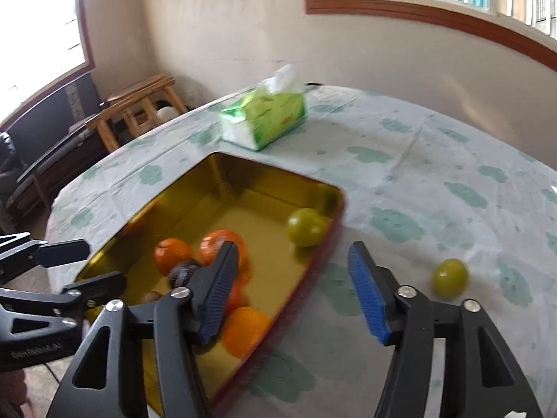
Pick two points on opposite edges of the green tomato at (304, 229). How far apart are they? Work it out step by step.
Physical size ≈ 3.7 cm
Edges: (294, 245), (316, 211)
Apparent size = sqrt((316 - 294)^2 + (245 - 211)^2) = 40 px
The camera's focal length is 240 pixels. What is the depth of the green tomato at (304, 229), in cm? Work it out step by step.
Distance = focal length * physical size / apparent size = 240 * 3.7 / 40 = 22.2 cm
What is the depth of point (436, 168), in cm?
30.5
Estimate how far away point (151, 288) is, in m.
0.190
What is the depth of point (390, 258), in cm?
20.7
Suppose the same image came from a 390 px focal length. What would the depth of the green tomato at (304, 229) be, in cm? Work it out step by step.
Distance = focal length * physical size / apparent size = 390 * 3.7 / 40 = 36.1 cm
